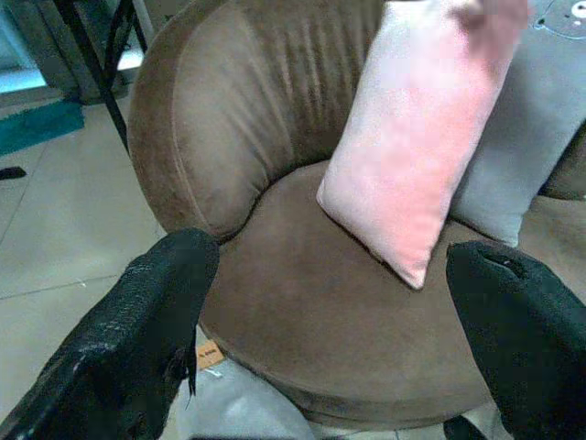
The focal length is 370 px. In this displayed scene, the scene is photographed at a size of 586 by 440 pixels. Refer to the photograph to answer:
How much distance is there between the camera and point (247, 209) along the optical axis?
2.352 feet

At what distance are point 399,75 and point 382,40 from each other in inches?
2.57

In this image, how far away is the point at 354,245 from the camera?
2.104ft

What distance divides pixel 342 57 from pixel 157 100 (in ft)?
1.180

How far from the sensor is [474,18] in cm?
43.8

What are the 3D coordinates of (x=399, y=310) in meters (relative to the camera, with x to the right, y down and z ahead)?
(0.149, 0.136, 0.562)

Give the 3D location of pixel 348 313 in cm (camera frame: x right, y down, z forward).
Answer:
(7.3, 14.1, 56.7)

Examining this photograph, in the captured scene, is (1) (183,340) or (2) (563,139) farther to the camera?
(2) (563,139)

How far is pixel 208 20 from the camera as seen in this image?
0.643 meters

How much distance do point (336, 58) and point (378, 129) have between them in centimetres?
27.3

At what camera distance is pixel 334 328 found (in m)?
0.557

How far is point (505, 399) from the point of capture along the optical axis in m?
0.075

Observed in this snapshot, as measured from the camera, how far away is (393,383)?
52.2cm

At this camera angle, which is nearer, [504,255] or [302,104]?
[504,255]

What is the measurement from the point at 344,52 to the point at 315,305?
480 millimetres

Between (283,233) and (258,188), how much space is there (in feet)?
0.400

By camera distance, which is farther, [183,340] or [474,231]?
[474,231]

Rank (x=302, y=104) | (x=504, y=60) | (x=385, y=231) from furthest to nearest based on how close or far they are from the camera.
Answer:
(x=302, y=104), (x=385, y=231), (x=504, y=60)

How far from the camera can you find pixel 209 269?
9.5 cm

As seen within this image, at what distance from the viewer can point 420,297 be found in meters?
0.571

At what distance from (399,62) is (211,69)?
31.4cm

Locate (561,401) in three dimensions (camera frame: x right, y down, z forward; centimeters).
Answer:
(4.4, 3.1, 6.3)

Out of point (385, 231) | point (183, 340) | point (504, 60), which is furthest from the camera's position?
point (385, 231)
